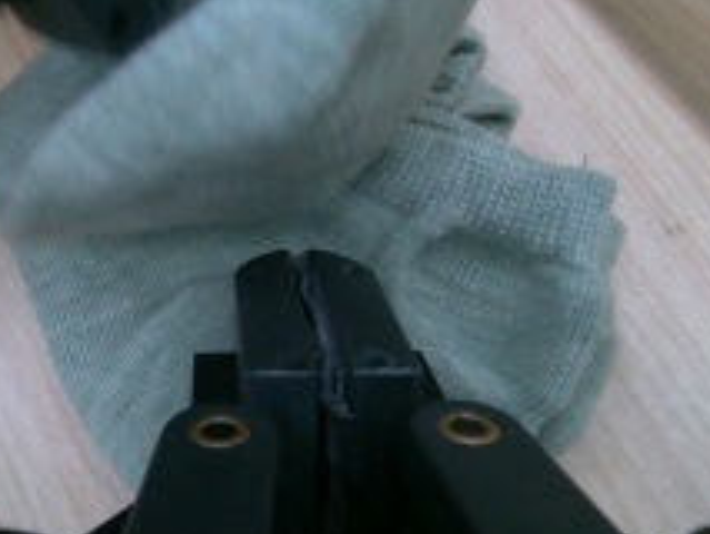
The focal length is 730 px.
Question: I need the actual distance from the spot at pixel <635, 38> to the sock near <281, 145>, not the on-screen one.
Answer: 92 millimetres

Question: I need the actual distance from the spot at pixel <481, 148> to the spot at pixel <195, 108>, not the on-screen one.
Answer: 42 millimetres

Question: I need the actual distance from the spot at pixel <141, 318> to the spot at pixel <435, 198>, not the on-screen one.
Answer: 43 millimetres

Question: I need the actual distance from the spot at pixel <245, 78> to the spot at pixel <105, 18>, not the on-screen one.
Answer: 19 millimetres

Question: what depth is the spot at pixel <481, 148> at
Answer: 92 millimetres

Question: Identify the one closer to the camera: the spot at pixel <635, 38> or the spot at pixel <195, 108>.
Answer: the spot at pixel <195, 108>

